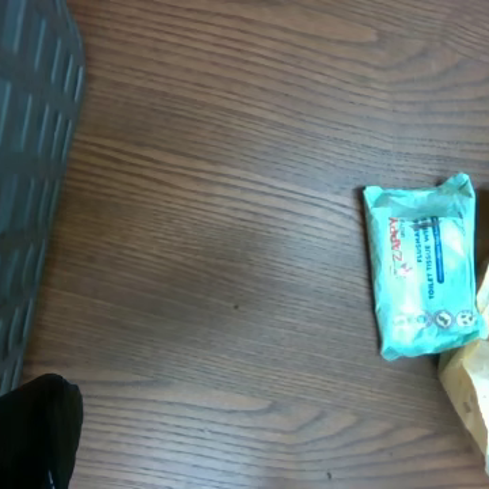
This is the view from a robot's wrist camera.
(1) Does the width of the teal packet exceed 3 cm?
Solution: yes
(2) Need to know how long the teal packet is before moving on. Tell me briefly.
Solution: close to 11.8 cm
